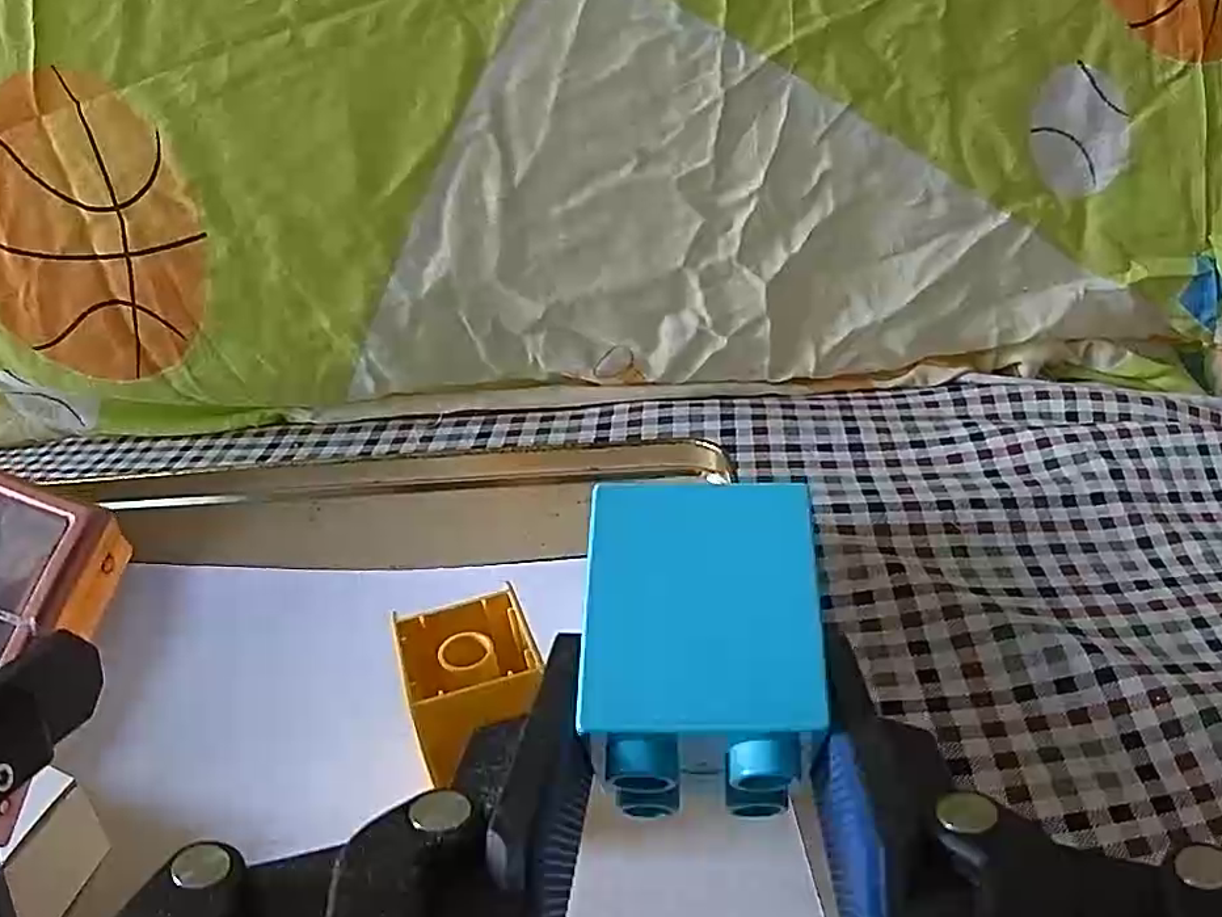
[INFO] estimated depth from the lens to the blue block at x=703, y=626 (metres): 0.102
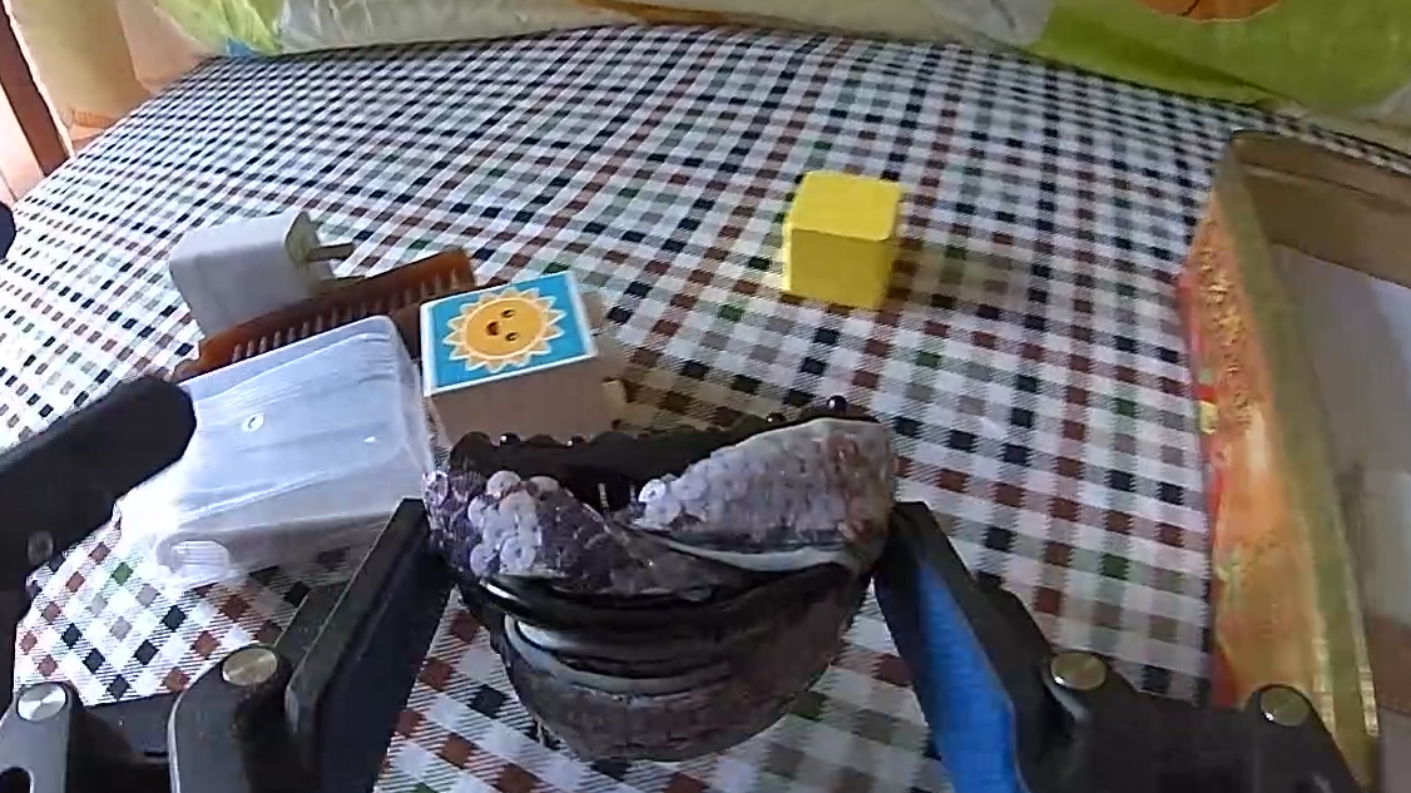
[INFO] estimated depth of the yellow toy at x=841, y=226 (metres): 0.199
